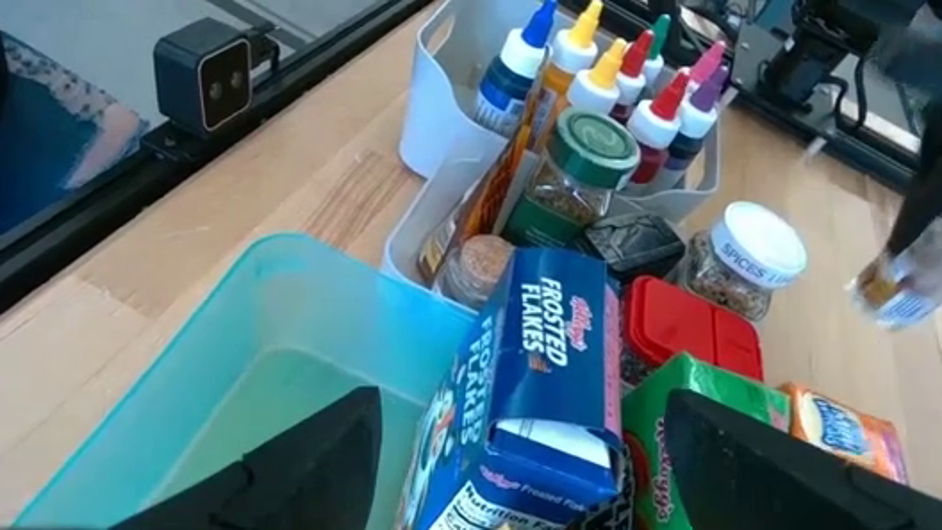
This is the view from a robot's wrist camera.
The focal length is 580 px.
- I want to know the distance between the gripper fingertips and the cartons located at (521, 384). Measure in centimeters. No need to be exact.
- 4 cm.
